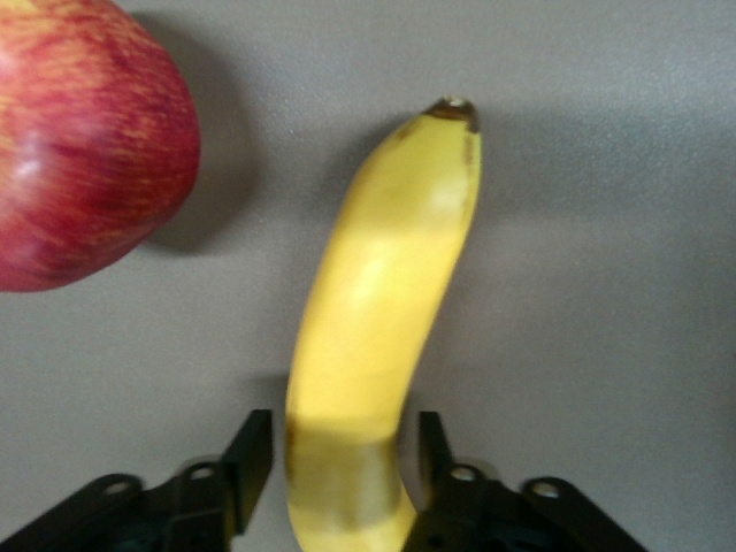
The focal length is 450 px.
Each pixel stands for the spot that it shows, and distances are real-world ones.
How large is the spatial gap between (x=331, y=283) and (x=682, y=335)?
0.416 ft

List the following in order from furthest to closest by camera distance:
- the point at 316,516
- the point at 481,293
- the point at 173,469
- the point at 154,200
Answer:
the point at 173,469
the point at 481,293
the point at 316,516
the point at 154,200

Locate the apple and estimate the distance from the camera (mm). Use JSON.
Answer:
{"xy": [82, 138], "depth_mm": 88}

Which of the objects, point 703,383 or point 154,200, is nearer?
point 154,200

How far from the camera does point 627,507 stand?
0.176 metres

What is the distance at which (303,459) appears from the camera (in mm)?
129

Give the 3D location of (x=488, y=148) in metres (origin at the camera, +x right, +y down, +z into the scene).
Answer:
(0.037, -0.042, 0.141)

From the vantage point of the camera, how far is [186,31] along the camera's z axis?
0.135m

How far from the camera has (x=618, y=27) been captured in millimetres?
130

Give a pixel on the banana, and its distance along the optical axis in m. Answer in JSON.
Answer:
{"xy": [380, 289], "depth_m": 0.116}

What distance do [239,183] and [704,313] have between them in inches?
6.50

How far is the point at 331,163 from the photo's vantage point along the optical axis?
0.474 feet

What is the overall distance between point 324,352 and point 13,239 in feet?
0.240

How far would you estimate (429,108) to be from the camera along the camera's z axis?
0.127 metres

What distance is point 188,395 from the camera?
0.559 ft

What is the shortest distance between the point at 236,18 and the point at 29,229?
8.6 cm

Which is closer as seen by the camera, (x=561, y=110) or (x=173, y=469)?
(x=561, y=110)

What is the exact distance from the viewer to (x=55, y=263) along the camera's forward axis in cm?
9.7

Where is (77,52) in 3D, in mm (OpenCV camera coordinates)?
(-57, -45, 86)
